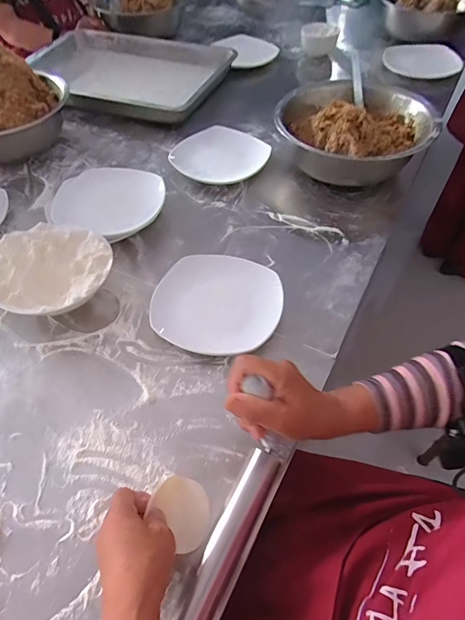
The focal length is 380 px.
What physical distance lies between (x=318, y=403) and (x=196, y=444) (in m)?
0.160

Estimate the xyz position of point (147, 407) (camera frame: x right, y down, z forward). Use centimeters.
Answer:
(-10.6, 12.4, 45.1)

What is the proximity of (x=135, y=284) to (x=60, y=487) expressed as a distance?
0.316m

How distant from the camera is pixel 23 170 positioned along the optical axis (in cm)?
79.2

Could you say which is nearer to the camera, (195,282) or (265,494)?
(265,494)

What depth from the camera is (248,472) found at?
0.372 meters

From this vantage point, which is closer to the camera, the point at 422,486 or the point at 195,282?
the point at 422,486

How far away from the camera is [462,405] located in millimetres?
359

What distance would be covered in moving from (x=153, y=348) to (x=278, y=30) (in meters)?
1.193

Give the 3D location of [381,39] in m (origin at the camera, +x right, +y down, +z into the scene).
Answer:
(0.455, -0.808, 1.332)

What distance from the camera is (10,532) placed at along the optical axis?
13.80 inches

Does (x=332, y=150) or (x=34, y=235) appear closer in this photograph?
(x=34, y=235)

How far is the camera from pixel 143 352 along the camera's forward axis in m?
0.503

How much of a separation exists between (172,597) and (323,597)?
14.1cm

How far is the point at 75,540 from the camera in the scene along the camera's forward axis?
1.139ft

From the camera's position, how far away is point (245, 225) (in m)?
0.686

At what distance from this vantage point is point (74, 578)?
325mm

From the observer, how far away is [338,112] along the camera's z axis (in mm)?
736

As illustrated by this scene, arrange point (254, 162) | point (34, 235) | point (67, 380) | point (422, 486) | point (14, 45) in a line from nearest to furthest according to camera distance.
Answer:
point (422, 486)
point (67, 380)
point (34, 235)
point (254, 162)
point (14, 45)

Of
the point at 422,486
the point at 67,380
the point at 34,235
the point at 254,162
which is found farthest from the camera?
the point at 254,162

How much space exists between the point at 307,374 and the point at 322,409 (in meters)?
0.156

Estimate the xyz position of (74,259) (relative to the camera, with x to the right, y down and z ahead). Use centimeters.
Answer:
(-22.3, -6.5, 54.1)

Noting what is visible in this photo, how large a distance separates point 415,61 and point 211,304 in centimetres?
97.1
